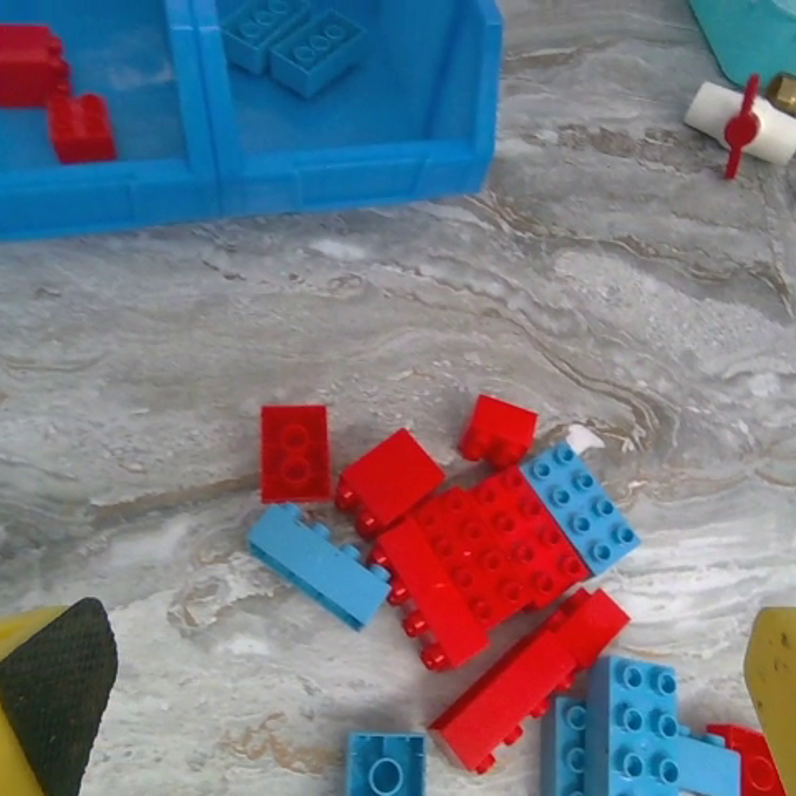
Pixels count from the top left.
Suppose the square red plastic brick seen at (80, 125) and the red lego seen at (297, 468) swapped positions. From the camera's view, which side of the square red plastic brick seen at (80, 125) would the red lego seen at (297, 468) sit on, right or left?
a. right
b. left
b
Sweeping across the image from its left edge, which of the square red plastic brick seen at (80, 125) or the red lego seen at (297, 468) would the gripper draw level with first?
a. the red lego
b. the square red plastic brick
b
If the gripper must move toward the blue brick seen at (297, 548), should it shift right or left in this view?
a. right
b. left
b
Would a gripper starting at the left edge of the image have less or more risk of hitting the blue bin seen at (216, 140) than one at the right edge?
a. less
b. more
b
